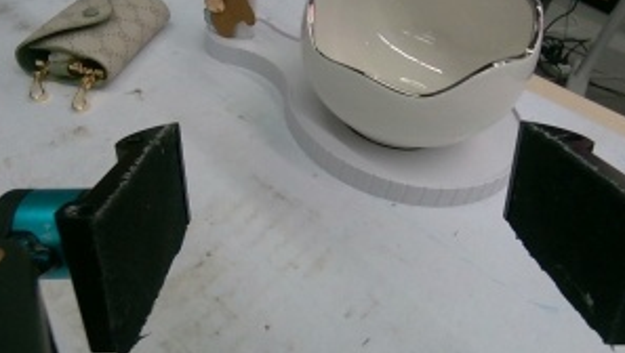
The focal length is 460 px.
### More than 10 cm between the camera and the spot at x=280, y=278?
Yes.

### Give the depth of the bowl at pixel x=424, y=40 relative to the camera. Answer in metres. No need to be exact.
Somewhere near 0.32 m.

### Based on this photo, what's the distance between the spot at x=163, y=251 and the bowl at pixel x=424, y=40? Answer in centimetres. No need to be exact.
Best guess: 27 cm.

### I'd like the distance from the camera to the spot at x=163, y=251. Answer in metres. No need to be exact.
I'd estimate 0.09 m.

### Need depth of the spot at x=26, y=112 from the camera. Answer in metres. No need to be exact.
Roughly 0.28 m from the viewpoint.

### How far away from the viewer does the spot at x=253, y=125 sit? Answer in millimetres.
It's about 300 mm away.

